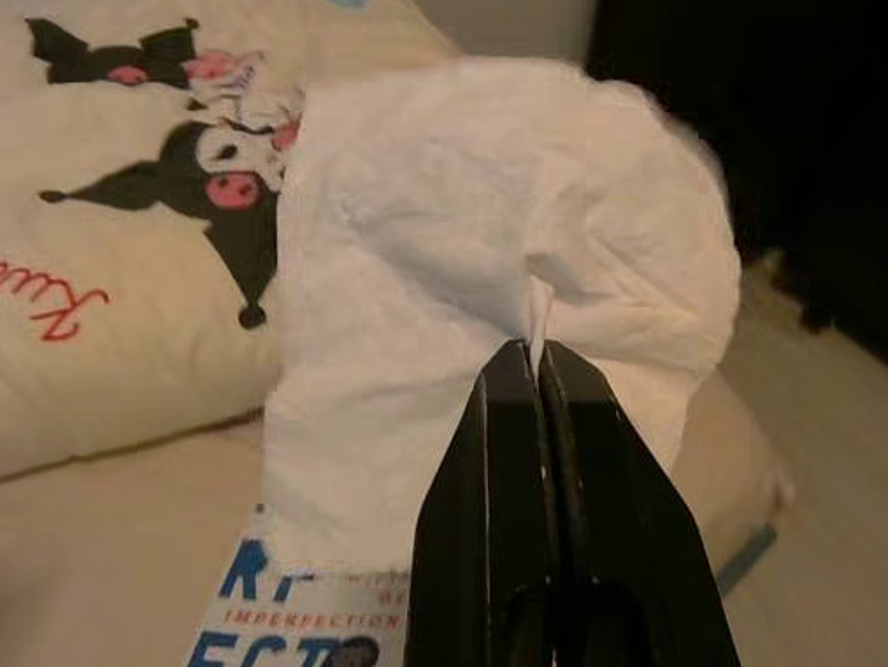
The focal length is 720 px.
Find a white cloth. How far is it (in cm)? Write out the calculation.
Position in the image: (476, 204)
Opposite edges: (283, 306), (728, 332)
Apparent size = √((728 − 283)² + (332 − 306)²) = 446 px
Actual size ≈ 8.7 cm
Distance = focal length × actual size / apparent size = 720 × 8.7 / 446 = 14.0 cm
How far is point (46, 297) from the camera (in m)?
0.500
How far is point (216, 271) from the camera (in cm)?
53.5
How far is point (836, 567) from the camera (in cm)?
92.2
